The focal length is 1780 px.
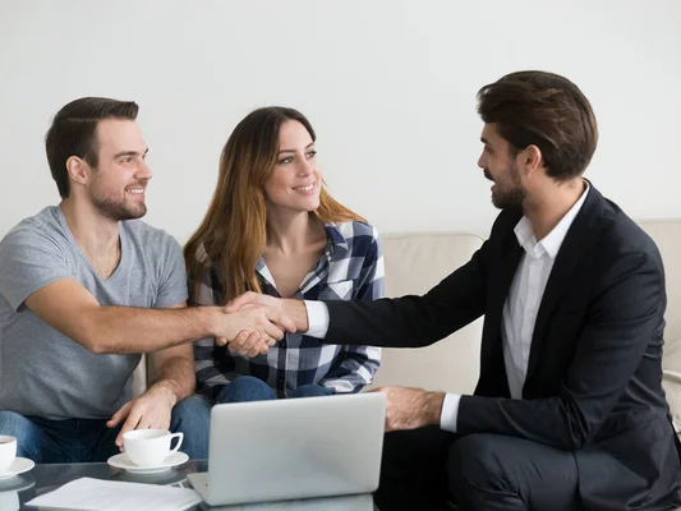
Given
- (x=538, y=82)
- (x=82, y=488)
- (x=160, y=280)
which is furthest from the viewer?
(x=160, y=280)

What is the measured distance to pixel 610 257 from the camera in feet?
11.6

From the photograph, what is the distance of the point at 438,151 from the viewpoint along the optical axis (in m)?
5.62

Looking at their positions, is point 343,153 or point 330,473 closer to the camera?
point 330,473

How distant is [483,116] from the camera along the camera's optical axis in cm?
389

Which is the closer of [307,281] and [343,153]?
[307,281]

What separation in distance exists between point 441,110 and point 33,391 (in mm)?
2026

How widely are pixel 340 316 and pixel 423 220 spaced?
145 cm

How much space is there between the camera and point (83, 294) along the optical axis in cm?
392

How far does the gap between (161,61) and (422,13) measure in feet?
2.73

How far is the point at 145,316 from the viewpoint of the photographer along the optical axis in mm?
3939

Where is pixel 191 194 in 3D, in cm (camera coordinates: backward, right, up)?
(-551, -46, 19)

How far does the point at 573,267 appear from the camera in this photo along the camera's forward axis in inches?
143

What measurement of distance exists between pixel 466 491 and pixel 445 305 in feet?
2.80

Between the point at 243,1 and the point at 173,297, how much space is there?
4.68 feet

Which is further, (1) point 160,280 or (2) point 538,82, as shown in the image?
(1) point 160,280

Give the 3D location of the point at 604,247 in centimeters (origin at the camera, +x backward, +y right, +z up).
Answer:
(-358, 53, 2)

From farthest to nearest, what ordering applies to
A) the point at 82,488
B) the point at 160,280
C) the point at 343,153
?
1. the point at 343,153
2. the point at 160,280
3. the point at 82,488

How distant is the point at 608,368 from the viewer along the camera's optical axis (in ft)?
11.4

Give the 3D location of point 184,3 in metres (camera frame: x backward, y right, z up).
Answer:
(-5.42, -0.48, 0.77)

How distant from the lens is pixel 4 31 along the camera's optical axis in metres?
5.37

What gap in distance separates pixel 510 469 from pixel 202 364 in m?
1.33

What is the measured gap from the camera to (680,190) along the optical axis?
580 cm
